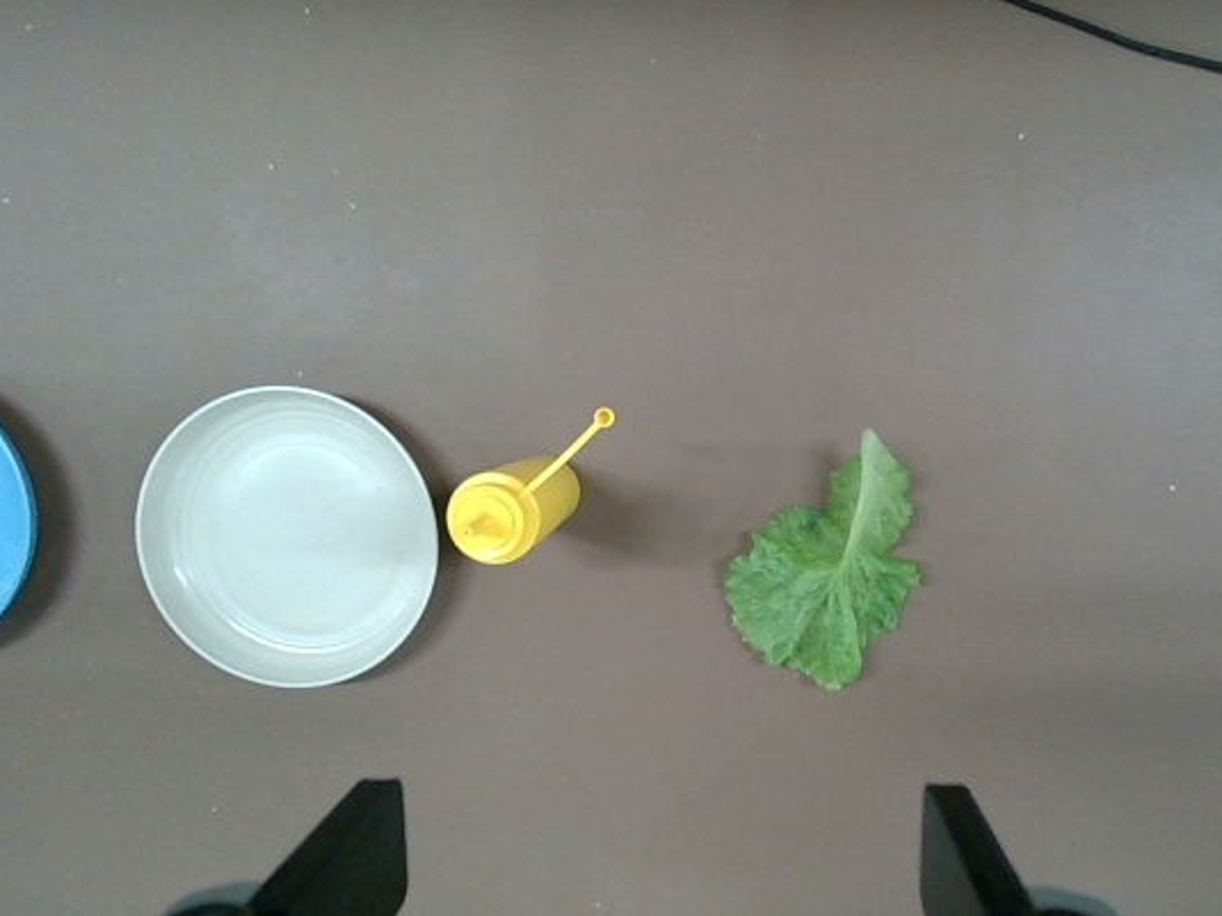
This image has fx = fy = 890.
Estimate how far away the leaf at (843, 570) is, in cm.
58.5
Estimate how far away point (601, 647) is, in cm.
60.0
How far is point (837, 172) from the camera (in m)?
0.564
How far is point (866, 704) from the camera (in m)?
0.602
